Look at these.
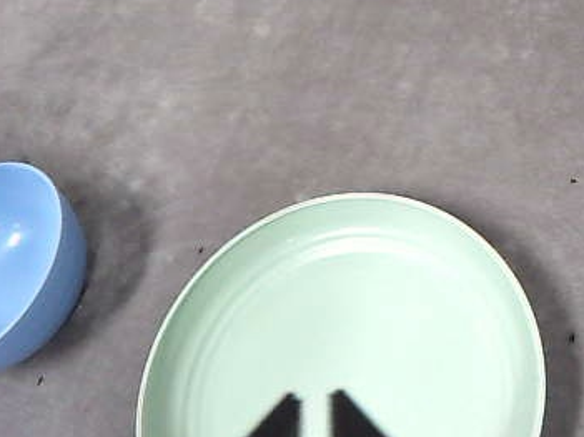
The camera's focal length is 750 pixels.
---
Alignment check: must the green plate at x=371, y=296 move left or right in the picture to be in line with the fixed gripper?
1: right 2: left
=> 2
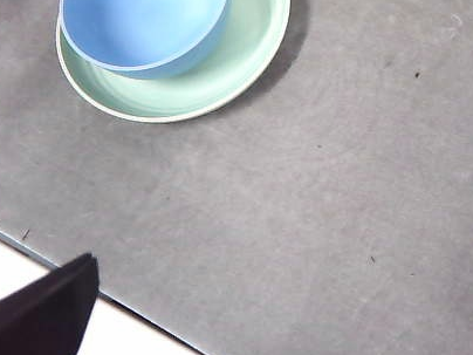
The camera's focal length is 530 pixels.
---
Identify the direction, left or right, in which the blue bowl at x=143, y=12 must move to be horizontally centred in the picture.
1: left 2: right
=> 2
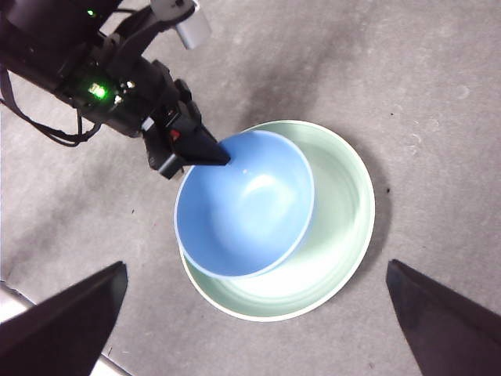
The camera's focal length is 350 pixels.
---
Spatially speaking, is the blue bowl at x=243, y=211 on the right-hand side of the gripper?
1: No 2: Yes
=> 1
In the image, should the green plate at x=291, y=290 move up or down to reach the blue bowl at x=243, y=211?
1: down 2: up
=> 2
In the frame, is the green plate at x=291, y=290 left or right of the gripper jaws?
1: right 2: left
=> 1
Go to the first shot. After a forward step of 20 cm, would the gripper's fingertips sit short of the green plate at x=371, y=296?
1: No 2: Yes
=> 2
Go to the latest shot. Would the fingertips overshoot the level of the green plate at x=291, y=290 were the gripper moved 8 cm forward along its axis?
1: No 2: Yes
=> 1
